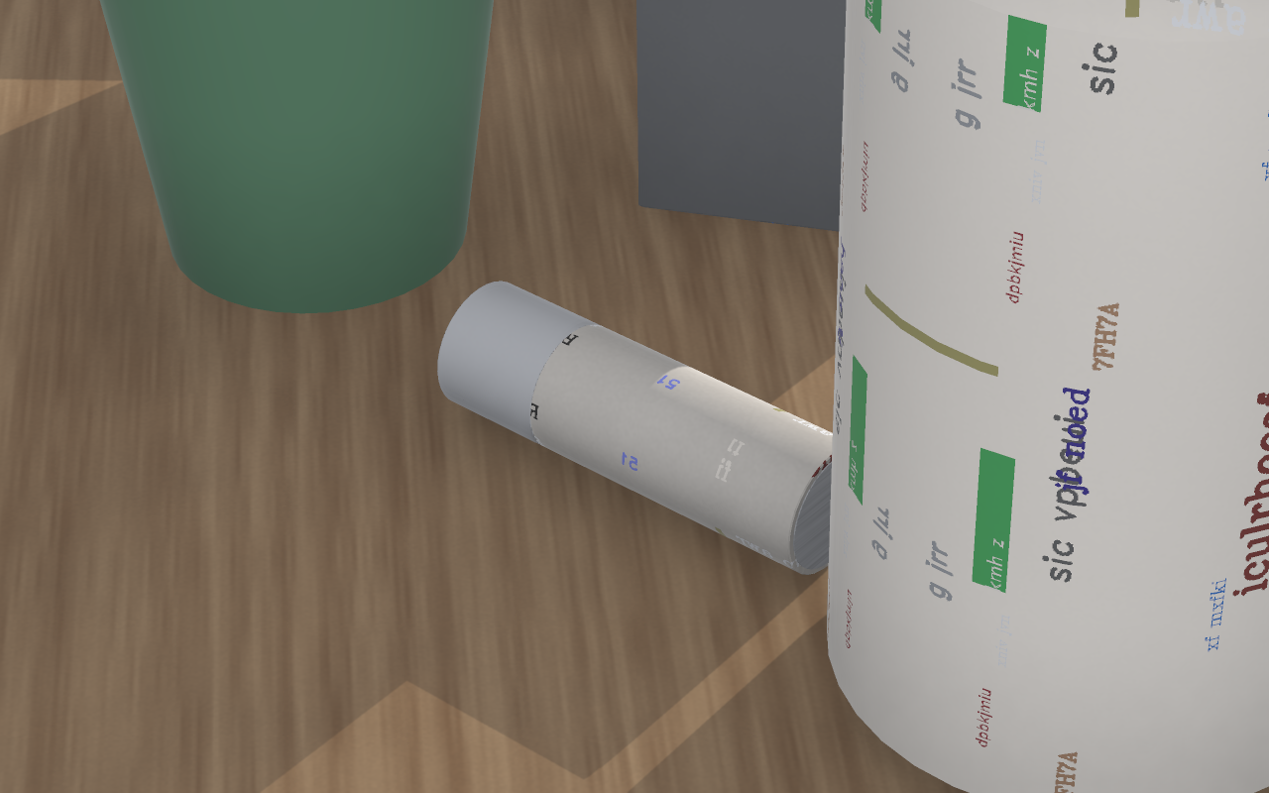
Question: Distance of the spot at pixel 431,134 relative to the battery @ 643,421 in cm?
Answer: About 7.1 centimetres apart.

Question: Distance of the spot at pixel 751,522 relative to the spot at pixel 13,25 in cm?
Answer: About 21.8 centimetres apart.

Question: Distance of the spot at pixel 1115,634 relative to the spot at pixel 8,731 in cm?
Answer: About 15.8 centimetres apart.

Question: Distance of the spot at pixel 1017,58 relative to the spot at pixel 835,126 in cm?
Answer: About 17.8 centimetres apart.

